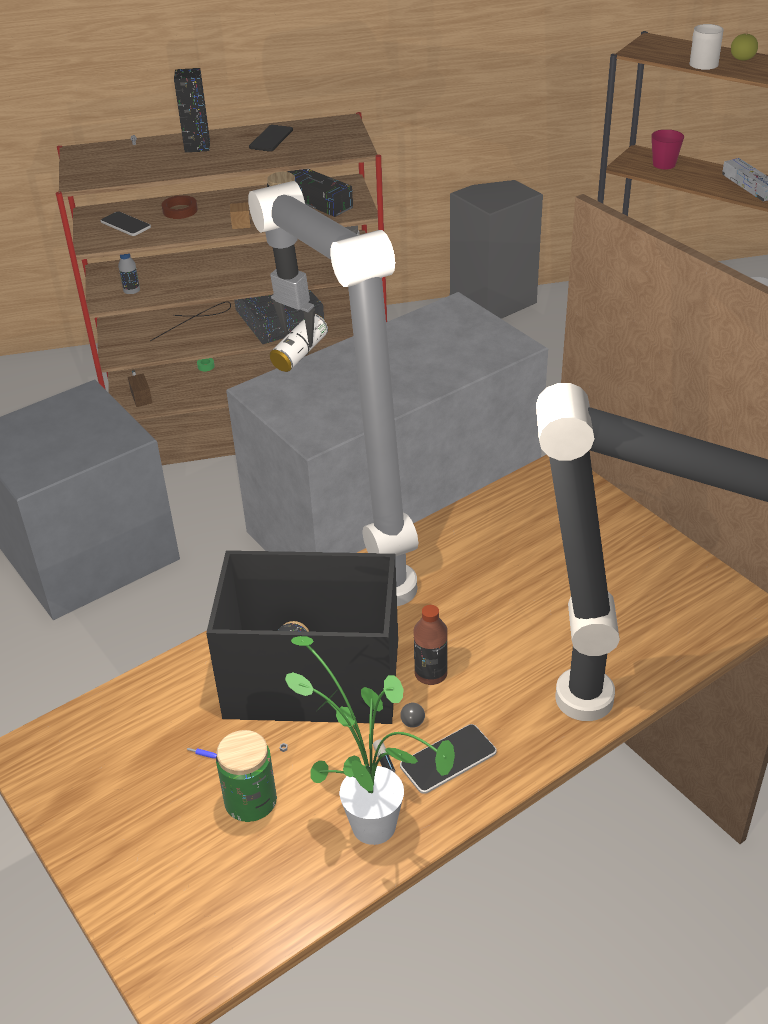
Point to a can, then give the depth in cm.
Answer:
(297, 344), 236.0 cm

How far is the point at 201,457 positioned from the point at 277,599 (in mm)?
1767

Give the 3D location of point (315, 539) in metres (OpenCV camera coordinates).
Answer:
(-0.182, 0.073, 3.197)

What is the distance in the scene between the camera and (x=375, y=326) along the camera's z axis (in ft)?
6.510

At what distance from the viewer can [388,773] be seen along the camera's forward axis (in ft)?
6.273

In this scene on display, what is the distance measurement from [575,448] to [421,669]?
608 mm

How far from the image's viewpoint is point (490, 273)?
14.108 feet

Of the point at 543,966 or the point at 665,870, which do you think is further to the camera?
the point at 665,870

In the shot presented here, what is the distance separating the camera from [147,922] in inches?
72.00

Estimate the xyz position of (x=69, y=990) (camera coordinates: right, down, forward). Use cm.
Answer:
(-66.1, 100.5, 253.1)

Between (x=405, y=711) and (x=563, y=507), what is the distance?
0.496 meters

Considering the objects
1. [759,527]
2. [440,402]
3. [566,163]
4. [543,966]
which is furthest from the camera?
[566,163]

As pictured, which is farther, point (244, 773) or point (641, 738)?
point (641, 738)

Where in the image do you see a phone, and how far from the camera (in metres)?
(465, 759), 2.030 metres

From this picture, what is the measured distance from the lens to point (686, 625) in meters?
2.257

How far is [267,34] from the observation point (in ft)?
12.604

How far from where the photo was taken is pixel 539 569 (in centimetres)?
238.5

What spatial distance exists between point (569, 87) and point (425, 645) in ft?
8.932

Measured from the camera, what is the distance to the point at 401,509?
2.214 m
